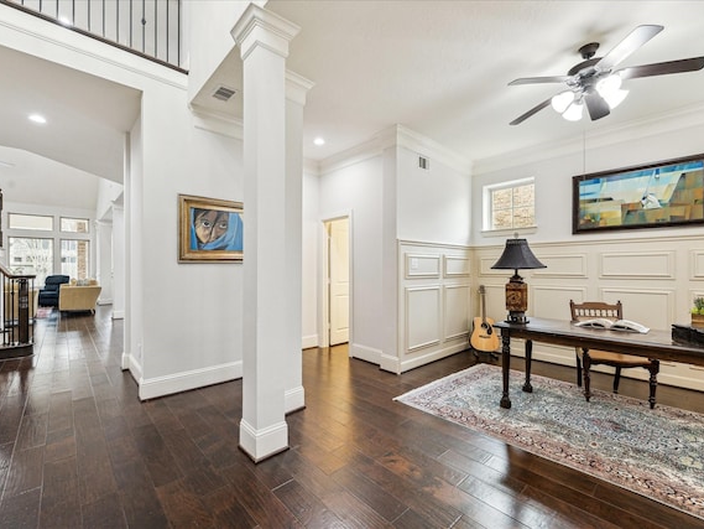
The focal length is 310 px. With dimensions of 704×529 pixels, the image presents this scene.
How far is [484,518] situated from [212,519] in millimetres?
1361

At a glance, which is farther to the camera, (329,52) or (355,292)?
(355,292)

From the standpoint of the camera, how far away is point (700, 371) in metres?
3.30

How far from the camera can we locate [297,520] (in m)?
1.53

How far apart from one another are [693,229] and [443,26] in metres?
3.47

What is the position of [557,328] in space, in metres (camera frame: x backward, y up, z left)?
(-2.65, -0.53, -1.70)

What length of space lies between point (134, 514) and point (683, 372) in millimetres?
4975

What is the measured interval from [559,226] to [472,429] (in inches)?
125

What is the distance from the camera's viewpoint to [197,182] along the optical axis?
3.25 metres

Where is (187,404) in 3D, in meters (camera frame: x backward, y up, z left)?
(-2.81, -1.28, 1.51)

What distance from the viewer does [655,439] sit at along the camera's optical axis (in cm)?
233

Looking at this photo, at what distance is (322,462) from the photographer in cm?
200

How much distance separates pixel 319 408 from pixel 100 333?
5.30 m

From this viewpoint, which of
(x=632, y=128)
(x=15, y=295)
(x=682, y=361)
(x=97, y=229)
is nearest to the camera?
(x=682, y=361)

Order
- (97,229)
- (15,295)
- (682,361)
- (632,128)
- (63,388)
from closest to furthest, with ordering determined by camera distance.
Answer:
(682,361) → (63,388) → (632,128) → (15,295) → (97,229)

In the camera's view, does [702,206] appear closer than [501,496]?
No

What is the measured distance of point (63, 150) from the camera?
4235 millimetres

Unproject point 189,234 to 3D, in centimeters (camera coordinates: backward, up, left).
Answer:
(-318, 31, 169)

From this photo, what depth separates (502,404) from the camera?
2.81 metres

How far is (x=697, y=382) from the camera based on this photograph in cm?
334

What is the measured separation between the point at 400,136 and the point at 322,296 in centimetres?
249

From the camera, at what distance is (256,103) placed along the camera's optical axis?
6.58 feet

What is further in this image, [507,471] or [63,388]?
[63,388]
